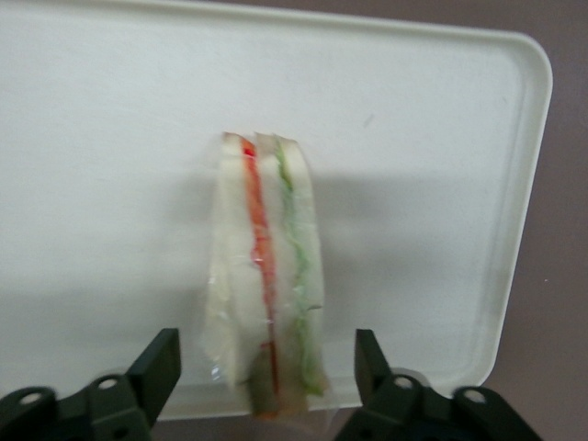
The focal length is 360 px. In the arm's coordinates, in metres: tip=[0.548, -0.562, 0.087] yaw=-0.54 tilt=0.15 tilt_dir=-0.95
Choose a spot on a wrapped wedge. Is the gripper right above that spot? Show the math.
Wrapped wedge: pixel (266, 294)
Where the gripper would land: (268, 324)
Error right in the picture ≈ 0.000 m
Error up in the picture ≈ 0.015 m
Picture right, in the arm's axes = (cos(yaw), sin(yaw)) = (cos(-0.54), sin(-0.54)) = (0.858, -0.514)
Picture up, in the arm's axes = (-sin(yaw), cos(yaw)) = (0.514, 0.858)
Move = error right × picture right + error up × picture up = 0.000 × (0.858, -0.514) + 0.015 × (0.514, 0.858) = (0.008, 0.013) m
New position = tip + move = (0.548, -0.562) + (0.008, 0.013) = (0.556, -0.549) m
Length of the move = √(0.008² + 0.013²) = 0.015 m
Lined up (within 0.02 m)? 0.015 < 0.02, so yes
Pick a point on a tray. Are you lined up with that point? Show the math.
Tray: pixel (441, 137)
Where the gripper would land: (268, 324)
Error right in the picture ≈ 0.123 m
Error up in the picture ≈ 0.091 m
Picture right, in the arm's axes = (cos(yaw), sin(yaw)) = (cos(-0.54), sin(-0.54)) = (0.858, -0.514)
Picture up, in the arm's axes = (-sin(yaw), cos(yaw)) = (0.514, 0.858)
Move = error right × picture right + error up × picture up = 0.123 × (0.858, -0.514) + 0.091 × (0.514, 0.858) = (0.152, 0.015) m
New position = tip + move = (0.548, -0.562) + (0.152, 0.015) = (0.700, -0.547) m
Length of the move = √(0.152² + 0.015²) = 0.153 m
Lined up (within 0.02 m)? 0.153 ≥ 0.02, so no
